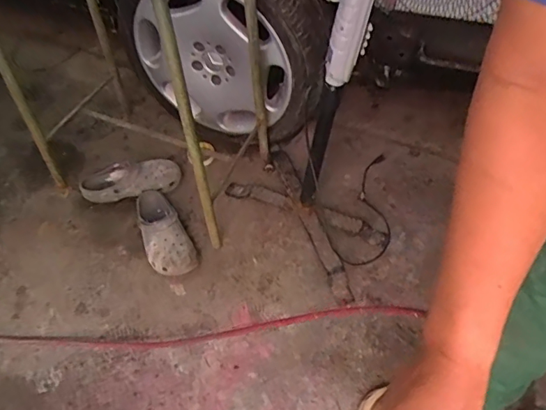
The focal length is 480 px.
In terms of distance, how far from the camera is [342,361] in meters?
1.133

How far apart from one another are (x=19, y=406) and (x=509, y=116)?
1.160 m

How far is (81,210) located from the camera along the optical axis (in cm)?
135.5

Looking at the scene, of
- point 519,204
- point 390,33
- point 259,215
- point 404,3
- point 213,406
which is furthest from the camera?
point 259,215

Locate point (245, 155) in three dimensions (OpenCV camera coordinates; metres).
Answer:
(-0.083, -0.145, 1.420)

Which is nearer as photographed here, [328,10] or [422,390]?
[422,390]

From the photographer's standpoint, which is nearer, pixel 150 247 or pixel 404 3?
pixel 404 3

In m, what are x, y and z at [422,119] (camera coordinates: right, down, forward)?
(0.514, -0.293, 1.660)

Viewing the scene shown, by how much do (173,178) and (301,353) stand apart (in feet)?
1.967

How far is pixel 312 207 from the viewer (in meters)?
1.311

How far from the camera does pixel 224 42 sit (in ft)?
4.537

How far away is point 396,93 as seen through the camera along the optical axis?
1.687 m

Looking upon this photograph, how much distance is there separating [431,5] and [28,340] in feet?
3.894

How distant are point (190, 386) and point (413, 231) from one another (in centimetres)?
72.3

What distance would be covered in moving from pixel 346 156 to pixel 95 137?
0.789m

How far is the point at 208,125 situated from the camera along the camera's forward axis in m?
1.497

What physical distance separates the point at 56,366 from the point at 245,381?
448mm

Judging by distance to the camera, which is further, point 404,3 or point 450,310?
point 404,3

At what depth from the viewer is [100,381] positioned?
1104mm

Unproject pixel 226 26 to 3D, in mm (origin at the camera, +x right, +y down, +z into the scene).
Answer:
(-133, -509, 1369)

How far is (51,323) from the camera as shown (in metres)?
1.178

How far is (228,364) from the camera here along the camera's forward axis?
1144 mm

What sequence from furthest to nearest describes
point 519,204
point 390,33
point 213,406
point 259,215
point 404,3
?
point 259,215, point 390,33, point 213,406, point 404,3, point 519,204
